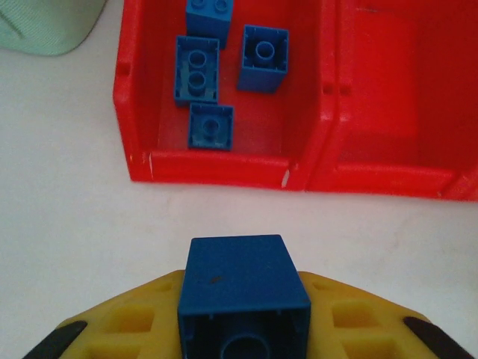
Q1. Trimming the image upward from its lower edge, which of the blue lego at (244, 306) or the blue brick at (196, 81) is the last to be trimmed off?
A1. The blue brick.

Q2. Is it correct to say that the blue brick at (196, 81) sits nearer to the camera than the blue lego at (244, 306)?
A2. No.

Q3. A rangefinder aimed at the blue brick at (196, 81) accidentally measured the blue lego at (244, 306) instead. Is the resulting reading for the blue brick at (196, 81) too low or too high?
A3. Too low.

